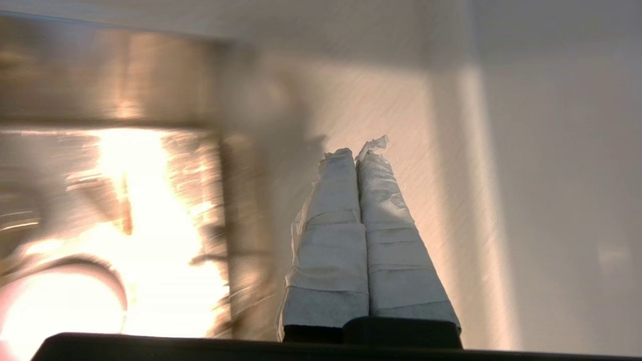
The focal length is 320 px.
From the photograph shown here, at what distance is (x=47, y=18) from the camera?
22.0 centimetres

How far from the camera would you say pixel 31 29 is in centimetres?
22.1
